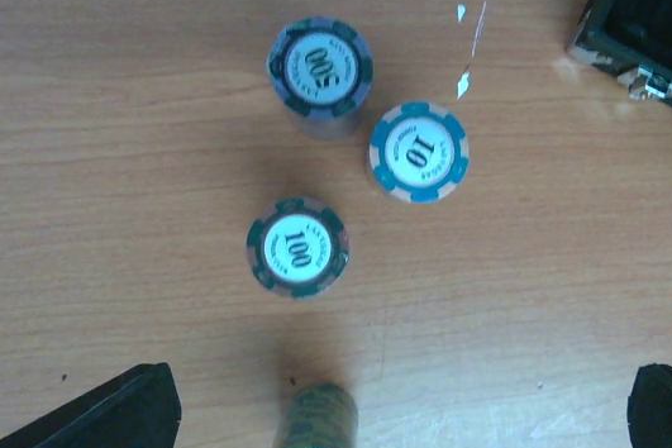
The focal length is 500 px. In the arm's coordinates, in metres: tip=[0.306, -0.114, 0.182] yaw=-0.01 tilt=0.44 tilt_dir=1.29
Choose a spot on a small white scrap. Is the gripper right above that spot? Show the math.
Small white scrap: pixel (465, 77)
Where the gripper would land: (364, 278)
Error right in the picture ≈ 0.054 m
Error up in the picture ≈ 0.108 m
Picture right, in the arm's axes = (cos(yaw), sin(yaw)) = (cos(-0.01), sin(-0.01)) = (1.000, -0.010)
Picture up, in the arm's axes = (-sin(yaw), cos(yaw)) = (0.010, 1.000)
Move = error right · picture right + error up · picture up = 0.054 · (1.000, -0.010) + 0.108 · (0.010, 1.000) = (0.055, 0.107) m
New position = tip + move = (0.306, -0.114) + (0.055, 0.107) = (0.361, -0.007) m
Distance to move = √(0.055² + 0.107²) = 0.120 m
Lined up (within 0.02 m)? 0.120 ≥ 0.02, so no
